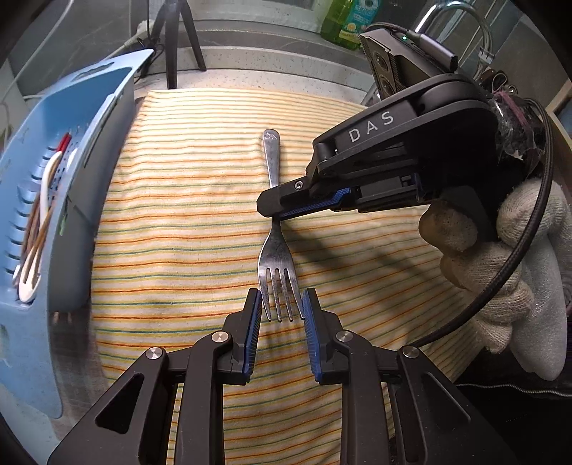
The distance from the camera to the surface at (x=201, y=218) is 154 millimeters.
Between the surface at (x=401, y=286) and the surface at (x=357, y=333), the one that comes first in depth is the surface at (x=357, y=333).
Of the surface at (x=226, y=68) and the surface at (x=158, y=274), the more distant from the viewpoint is the surface at (x=226, y=68).
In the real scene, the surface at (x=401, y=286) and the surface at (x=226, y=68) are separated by 446 millimeters, point to point.
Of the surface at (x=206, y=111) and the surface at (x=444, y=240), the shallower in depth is the surface at (x=444, y=240).
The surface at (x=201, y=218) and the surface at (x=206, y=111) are 137 millimeters apart.
